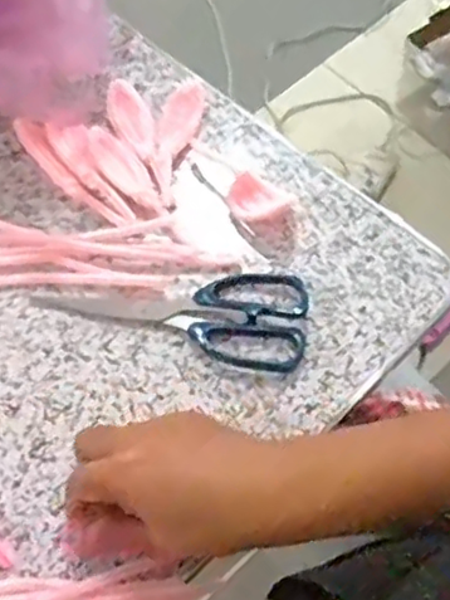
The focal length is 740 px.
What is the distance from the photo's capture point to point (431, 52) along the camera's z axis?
1543mm

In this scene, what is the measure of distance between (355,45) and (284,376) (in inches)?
47.61

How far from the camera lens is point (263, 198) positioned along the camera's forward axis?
0.54 m

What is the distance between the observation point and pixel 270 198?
0.54 meters

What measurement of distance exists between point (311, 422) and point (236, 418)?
0.153 ft

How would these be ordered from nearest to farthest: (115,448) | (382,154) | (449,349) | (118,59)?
1. (115,448)
2. (118,59)
3. (449,349)
4. (382,154)

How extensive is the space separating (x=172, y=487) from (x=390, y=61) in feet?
4.42

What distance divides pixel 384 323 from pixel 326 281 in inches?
1.94

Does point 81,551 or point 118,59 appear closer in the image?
point 81,551

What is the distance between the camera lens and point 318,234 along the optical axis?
0.54 metres

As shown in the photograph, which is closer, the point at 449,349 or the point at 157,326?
the point at 157,326

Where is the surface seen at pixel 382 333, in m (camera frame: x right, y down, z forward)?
(0.105, 0.023, 0.499)

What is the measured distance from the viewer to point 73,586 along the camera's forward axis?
0.41 meters

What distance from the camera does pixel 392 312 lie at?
505 millimetres

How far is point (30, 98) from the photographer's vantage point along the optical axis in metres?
0.55

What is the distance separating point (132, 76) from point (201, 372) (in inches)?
10.65

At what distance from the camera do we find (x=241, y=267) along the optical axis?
20.35 inches

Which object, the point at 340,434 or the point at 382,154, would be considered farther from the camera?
the point at 382,154

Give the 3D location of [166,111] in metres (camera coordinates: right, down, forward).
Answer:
(-0.046, -0.147, 0.581)

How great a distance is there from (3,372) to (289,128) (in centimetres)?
110.7

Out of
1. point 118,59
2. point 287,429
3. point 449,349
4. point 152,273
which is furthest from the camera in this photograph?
point 449,349

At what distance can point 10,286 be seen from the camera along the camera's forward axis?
1.675 ft

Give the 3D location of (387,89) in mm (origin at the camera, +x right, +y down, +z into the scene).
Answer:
(324, -418, 1502)
